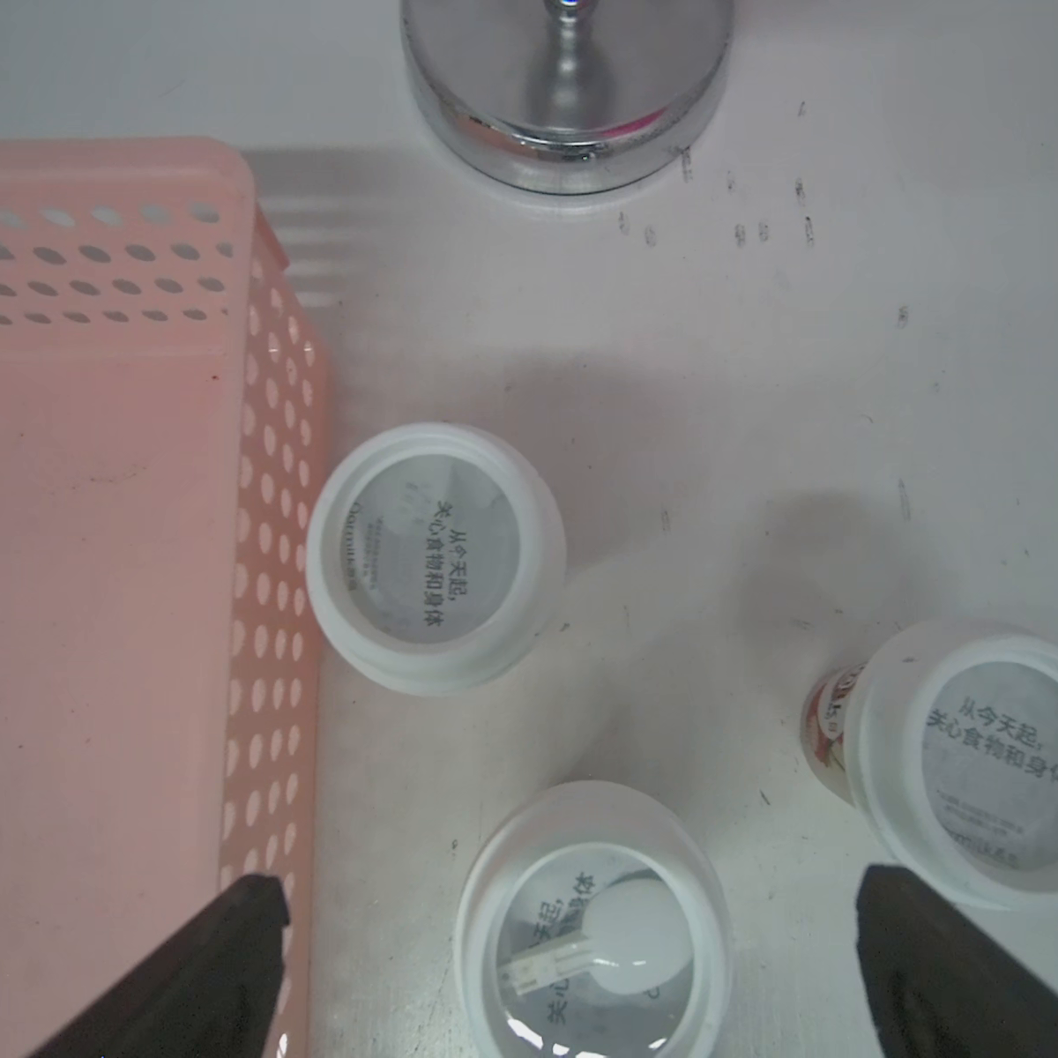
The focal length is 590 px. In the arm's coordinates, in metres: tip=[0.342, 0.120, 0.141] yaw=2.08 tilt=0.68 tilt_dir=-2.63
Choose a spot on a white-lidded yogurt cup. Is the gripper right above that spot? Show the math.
White-lidded yogurt cup: at (969, 736)
Where the gripper would land: (544, 812)
Gap right in the image ≈ 0.116 m
Gap up in the image ≈ 0.020 m
Image right, in the arm's axes = (cos(yaw), sin(yaw)) = (cos(2.08), sin(2.08)) = (-0.487, 0.873)
Image up, in the arm's axes = (-sin(yaw), cos(yaw)) = (-0.873, -0.487)
Move = gap right * image right + gap up * image up = 0.116 * (-0.487, 0.873) + 0.020 * (-0.873, -0.487) = (-0.074, 0.092) m
New position = tip + move = (0.342, 0.120) + (-0.074, 0.092) = (0.268, 0.212) m
Length of the move = sqrt((-0.074)^2 + 0.092^2) = 0.118 m
Lined up (within 0.02 m)? 0.118 >= 0.02, so no
